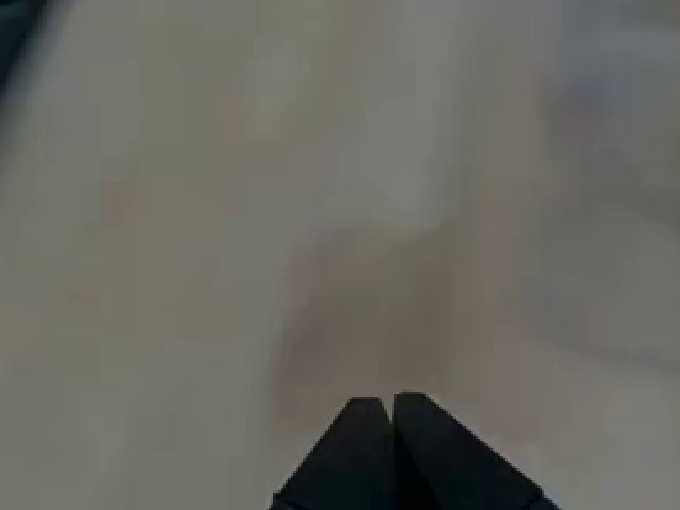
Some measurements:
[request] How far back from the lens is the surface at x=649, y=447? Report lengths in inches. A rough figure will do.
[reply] 11
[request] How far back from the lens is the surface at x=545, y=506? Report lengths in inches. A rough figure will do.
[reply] 3
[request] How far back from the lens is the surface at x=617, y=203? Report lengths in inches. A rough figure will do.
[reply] 13
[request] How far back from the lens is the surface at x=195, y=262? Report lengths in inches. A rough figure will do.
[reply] 12
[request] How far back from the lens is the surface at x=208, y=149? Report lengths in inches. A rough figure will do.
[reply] 13
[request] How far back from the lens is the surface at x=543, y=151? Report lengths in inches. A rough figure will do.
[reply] 14
